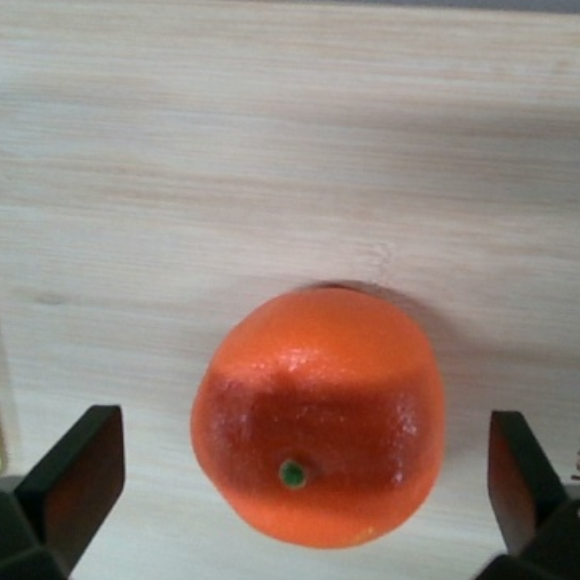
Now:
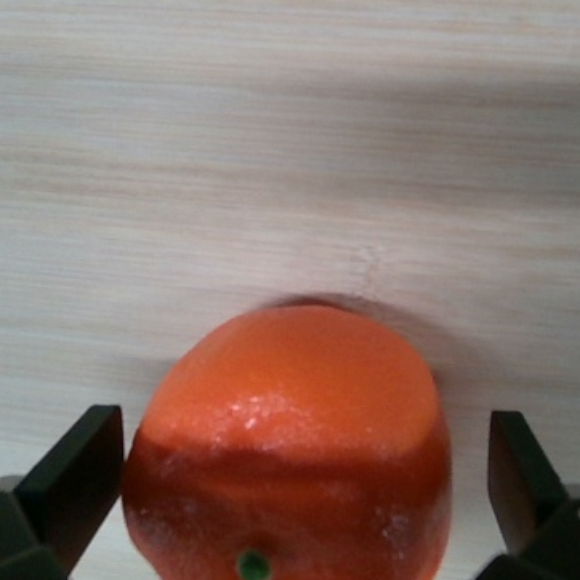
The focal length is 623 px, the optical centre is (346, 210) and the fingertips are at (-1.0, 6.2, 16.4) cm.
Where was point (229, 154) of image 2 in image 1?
[275, 170]
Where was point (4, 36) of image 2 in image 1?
[102, 76]
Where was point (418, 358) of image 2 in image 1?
[421, 333]
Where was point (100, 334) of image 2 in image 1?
[166, 312]
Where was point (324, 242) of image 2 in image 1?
[347, 240]
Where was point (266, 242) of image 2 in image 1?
[302, 239]
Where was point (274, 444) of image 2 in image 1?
[309, 383]
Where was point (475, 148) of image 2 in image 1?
[465, 167]
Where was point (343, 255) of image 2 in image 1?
[362, 250]
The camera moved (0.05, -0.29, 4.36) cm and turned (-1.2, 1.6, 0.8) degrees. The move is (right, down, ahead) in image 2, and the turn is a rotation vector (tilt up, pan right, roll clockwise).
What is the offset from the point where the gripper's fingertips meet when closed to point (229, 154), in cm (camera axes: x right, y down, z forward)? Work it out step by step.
In image 1: (275, 170)
Lens distortion: small
Corrected for the turn = (275, 170) rotated by (1.2, -1.6, -0.8) degrees = (257, 158)
Parallax in x = 257 - 229 = 28 px
Pixels from centre = 257 - 346 = -89 px
Depth = (focal length * move right - pixels from centre * move ahead) / parallax = (623 * 0.05 - (-89) * 4.36) / 28 = (31.15 - (-388.04)) / 28 = 419.19 / 28 = 15.0 cm
Right of the camera = (x - centre x) * depth / focal length = (229 - 346) * 15.0 / 623 = -2.8 cm
Down from the camera = (y - centre y) * depth / focal length = (154 - 210) * 15.0 / 623 = -1.3 cm
Offset = (right, down, depth) - fingertips = (-2.8, -1.3, 15.0) - (-1.0, 6.2, 16.4) = (-1.8, -7.5, -1.4) cm
Is that point where the fingertips would close? no
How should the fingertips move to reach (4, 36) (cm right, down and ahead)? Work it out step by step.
In image 1: (102, 76)
Lens distortion: small
Corrected for the turn = (102, 76) rotated by (1.2, -1.6, -0.8) degrees = (79, 64)
Parallax in x = 79 - 4 = 75 px
Pixels from centre = 79 - 346 = -267 px
Depth = (focal length * move right - pixels from centre * move ahead) / parallax = (623 * 0.05 - (-267) * 4.36) / 75 = (31.15 - (-1164.12)) / 75 = 1195.27 / 75 = 15.9 cm
Right of the camera = (x - centre x) * depth / focal length = (4 - 346) * 15.9 / 623 = -8.7 cm
Down from the camera = (y - centre y) * depth / focal length = (36 - 210) * 15.9 / 623 = -4.4 cm
Offset = (right, down, depth) - fingertips = (-8.7, -4.4, 15.9) - (-1.0, 6.2, 16.4) = (-7.7, -10.6, -0.5) cm
Is that point where the fingertips would close? no
